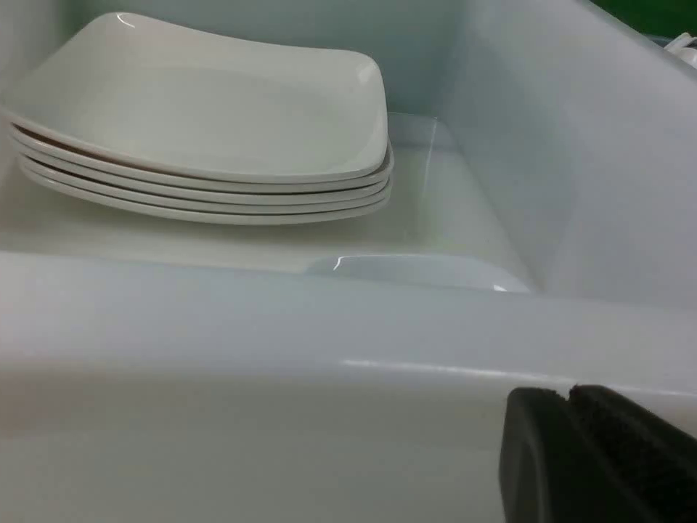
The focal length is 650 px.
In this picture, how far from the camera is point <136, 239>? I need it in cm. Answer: 37.4
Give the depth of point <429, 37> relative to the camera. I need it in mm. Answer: 577
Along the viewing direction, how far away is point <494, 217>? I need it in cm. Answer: 47.5
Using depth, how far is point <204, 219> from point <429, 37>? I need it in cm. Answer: 30.9
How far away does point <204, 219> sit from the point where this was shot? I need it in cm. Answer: 36.8
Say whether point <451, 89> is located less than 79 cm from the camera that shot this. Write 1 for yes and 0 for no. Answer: 1
